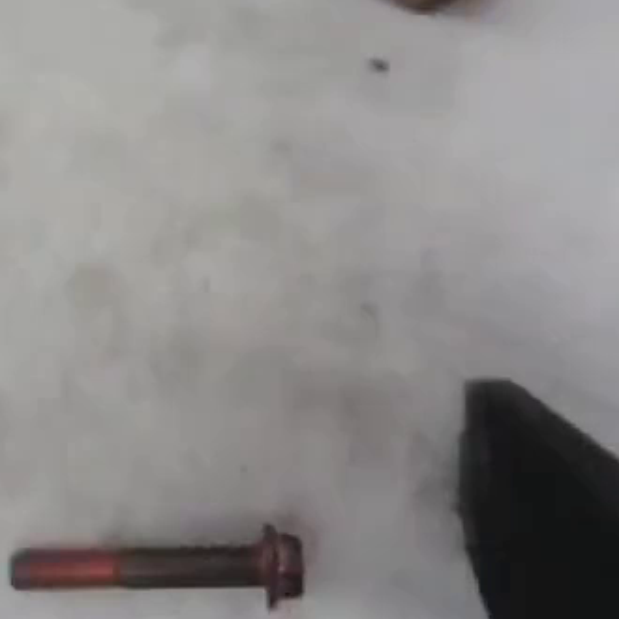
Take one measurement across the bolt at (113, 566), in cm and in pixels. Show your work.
Physical size ≈ 7.7 cm
Edges: (10, 566), (302, 566)
Apparent size = 302 - 10 = 292 px
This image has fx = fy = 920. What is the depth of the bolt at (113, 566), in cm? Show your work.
Distance = focal length · physical size / apparent size = 920 · 7.7 / 292 = 24.3 cm
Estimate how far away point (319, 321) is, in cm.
25.5
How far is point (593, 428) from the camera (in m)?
0.26
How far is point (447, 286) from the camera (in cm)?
25.8
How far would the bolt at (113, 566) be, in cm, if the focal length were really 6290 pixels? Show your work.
Distance = focal length · physical size / apparent size = 6290 · 7.7 / 292 = 165.9 cm
